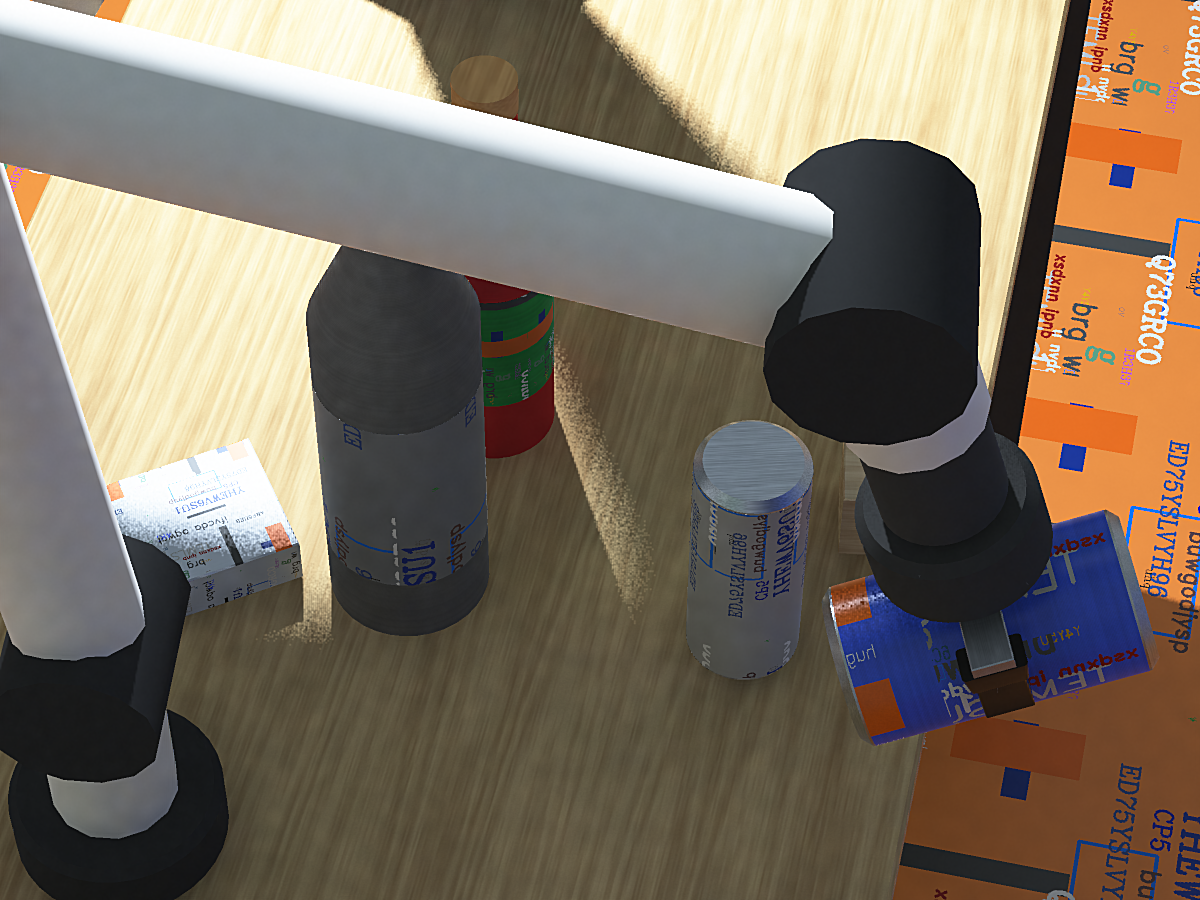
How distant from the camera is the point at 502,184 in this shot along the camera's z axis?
3.675 ft

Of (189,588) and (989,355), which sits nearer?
(189,588)

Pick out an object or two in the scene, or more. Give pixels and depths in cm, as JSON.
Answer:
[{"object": "can", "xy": [747, 548], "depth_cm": 147.1}, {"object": "bottle", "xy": [400, 440], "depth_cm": 145.5}]

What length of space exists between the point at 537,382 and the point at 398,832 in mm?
238

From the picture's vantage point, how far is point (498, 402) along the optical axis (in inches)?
63.13

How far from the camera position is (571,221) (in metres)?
1.123

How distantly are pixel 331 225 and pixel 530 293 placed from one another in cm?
43.0

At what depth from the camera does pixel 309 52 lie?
181.4cm

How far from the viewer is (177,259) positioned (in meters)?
1.718

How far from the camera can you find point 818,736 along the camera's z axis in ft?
5.035

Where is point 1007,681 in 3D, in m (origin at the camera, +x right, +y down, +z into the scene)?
(0.154, 0.088, 1.263)

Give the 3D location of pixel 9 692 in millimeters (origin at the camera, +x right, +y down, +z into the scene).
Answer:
(-240, 99, 1353)

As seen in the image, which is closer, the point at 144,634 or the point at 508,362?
the point at 144,634

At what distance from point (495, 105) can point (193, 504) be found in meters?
0.258

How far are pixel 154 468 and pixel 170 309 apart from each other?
4.08 inches

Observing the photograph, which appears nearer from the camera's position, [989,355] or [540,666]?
[540,666]

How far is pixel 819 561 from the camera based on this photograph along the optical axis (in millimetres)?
1598

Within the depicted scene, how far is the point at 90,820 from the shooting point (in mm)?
1447
